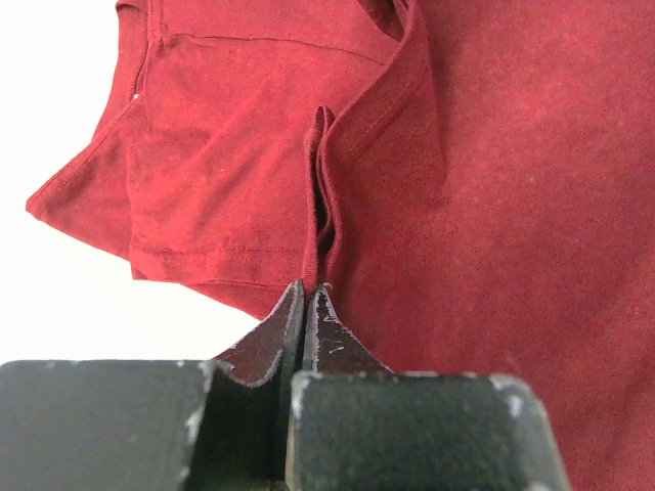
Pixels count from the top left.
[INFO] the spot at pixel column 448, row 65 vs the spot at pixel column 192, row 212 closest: spot at pixel column 448, row 65
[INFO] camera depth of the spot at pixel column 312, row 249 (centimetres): 15.8
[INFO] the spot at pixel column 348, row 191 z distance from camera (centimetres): 17.2
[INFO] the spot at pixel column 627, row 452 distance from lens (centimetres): 16.9
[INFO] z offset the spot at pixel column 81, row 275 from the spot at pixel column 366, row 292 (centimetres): 10.2
